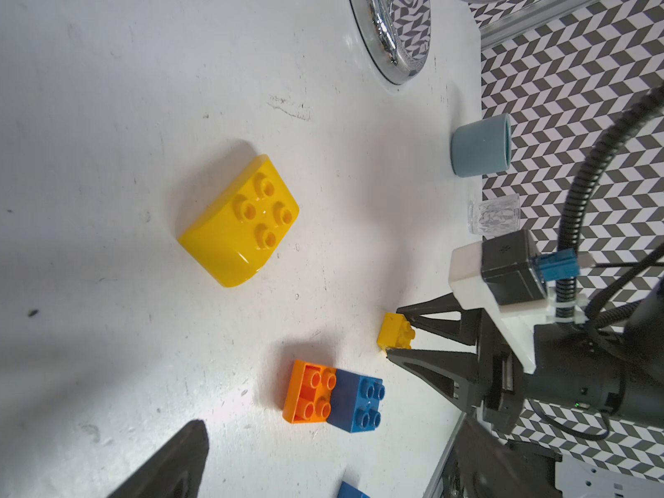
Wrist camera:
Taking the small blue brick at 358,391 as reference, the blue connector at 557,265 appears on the right side in the photo.
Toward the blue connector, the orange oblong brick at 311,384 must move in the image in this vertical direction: up.
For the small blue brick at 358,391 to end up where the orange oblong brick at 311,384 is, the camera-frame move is 1.2 inches to the left, 0.3 inches up and 0.3 inches back.
